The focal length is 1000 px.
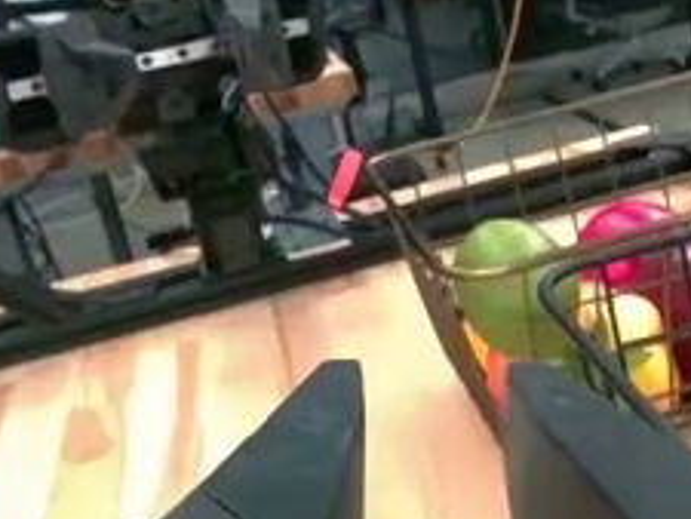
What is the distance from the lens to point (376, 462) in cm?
48.9

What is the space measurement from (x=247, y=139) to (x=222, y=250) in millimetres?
88

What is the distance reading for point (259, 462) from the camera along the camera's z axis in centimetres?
8.0

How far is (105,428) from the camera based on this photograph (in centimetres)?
60.1

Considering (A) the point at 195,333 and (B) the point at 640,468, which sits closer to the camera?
(B) the point at 640,468

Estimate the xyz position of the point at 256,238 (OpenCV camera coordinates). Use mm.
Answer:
(-66, -16, 747)

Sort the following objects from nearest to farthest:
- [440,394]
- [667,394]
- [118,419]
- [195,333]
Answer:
[667,394] → [440,394] → [118,419] → [195,333]

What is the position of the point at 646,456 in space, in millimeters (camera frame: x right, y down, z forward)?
(24, 16, 81)

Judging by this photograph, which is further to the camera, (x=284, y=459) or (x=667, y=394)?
(x=667, y=394)

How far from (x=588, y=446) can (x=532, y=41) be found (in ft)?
15.163

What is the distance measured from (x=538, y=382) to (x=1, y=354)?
0.694 m

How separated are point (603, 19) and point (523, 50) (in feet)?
1.280

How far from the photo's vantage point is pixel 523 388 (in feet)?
0.326

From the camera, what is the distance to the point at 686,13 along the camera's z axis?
181.25 inches

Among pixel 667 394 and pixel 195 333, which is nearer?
pixel 667 394

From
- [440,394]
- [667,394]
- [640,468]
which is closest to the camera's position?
[640,468]

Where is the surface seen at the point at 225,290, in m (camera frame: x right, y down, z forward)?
(-0.088, 0.022, 0.746)

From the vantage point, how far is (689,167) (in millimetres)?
766

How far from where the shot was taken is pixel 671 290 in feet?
1.457

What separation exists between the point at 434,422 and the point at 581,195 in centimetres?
32.6

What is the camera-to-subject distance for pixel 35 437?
23.98 inches

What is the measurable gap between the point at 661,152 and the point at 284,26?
0.366m

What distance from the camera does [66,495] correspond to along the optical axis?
533 mm
